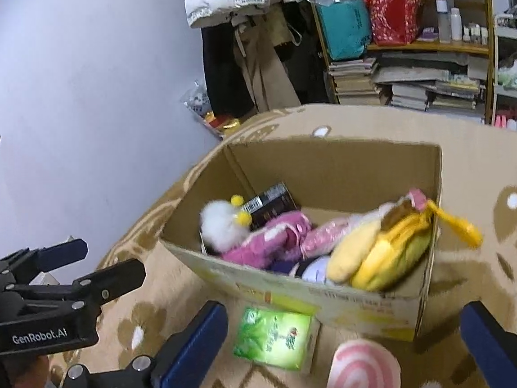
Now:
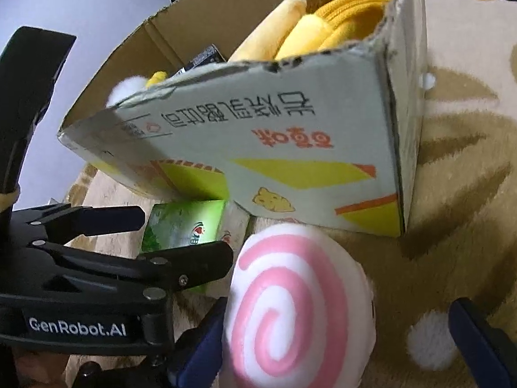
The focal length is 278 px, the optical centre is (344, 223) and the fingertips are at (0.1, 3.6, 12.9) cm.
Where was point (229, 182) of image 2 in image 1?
[321, 310]
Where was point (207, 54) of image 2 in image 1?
[279, 192]
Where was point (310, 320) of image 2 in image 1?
[375, 385]
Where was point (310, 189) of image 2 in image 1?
[371, 322]
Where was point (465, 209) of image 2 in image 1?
[450, 326]
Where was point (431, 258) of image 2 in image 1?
[430, 353]
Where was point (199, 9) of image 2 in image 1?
[274, 152]
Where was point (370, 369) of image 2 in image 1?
out of view
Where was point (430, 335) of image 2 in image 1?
out of view
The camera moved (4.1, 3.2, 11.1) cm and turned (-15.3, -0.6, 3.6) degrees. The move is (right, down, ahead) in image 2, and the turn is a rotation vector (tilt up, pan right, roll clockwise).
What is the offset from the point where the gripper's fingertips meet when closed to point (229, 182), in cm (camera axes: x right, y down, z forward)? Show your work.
Match in image 1: (321, 310)
Lens distortion: small
With the camera's turn undone = (321, 310) rotated by (15.3, 0.6, -3.6) degrees = (328, 234)
Shift in x = 328 − 229 = 99 px
Pixels from centre = 328 − 344 = -16 px
Depth = (focal length × move right − pixels from centre × move ahead) / shift = (278 × 4.1 − (-16) × 11.1) / 99 = (1139.8 − (-177.6)) / 99 = 1317.4 / 99 = 13.3 cm
Right of the camera ≈ -5.9 cm
Down from the camera ≈ -2.1 cm
Offset = (right, down, depth) − fingertips = (-5.9, -2.1, 13.3) − (0.1, 3.6, 12.9) = (-6.0, -5.7, 0.4) cm
Would the fingertips close on that exact spot? no
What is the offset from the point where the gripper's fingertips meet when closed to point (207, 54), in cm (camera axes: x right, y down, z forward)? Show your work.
Match in image 1: (279, 192)
Lens distortion: too large to triangulate
Depth by eye ≈ 18.4 cm
Right of the camera ≈ -11.7 cm
Down from the camera ≈ -14.4 cm
Offset = (right, down, depth) − fingertips = (-11.7, -14.4, 18.4) − (0.1, 3.6, 12.9) = (-11.8, -18.0, 5.5) cm
Would the fingertips close on that exact spot? no
